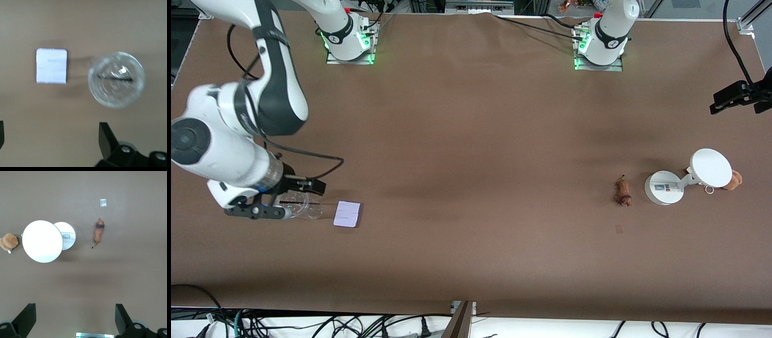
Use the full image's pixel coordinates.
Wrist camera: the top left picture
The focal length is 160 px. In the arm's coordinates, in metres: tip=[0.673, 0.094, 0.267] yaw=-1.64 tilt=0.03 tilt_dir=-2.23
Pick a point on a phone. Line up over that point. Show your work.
Phone: at (51, 65)
Going straight down, the gripper lands at: (56, 77)
Gap right in the image ≈ -0.011 m
Gap up in the image ≈ 0.030 m
Image right, in the arm's axes = (cos(yaw), sin(yaw)) = (cos(-1.64), sin(-1.64)) = (-0.069, -0.998)
Image up, in the arm's axes = (-sin(yaw), cos(yaw)) = (0.998, -0.069)
Move = gap right * image right + gap up * image up = -0.011 * (-0.069, -0.998) + 0.030 * (0.998, -0.069) = (0.031, 0.009) m
Target = tip + move = (0.673, 0.094) + (0.031, 0.009) = (0.704, 0.103) m
Distance to move = sqrt(0.031^2 + 0.009^2) = 0.032 m
Already lined up (within 0.02 m)? 0.032 >= 0.02, so no
